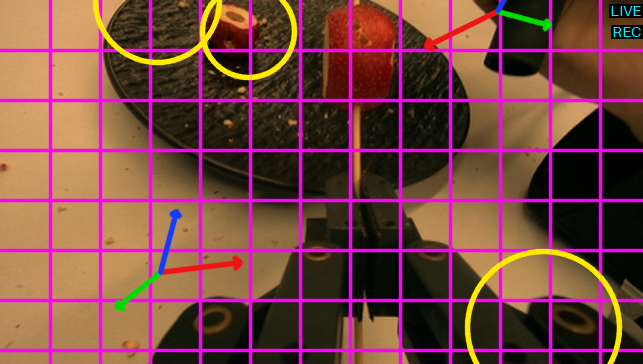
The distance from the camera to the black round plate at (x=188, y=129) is 14 cm.
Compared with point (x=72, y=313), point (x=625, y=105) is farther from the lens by 3 cm.
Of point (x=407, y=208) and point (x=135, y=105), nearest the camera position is point (x=135, y=105).
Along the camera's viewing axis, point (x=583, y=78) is 14 cm out.
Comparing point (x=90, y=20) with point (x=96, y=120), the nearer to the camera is point (x=96, y=120).
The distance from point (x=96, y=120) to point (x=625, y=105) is 24 cm.
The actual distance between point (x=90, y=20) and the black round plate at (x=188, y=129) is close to 13 cm.
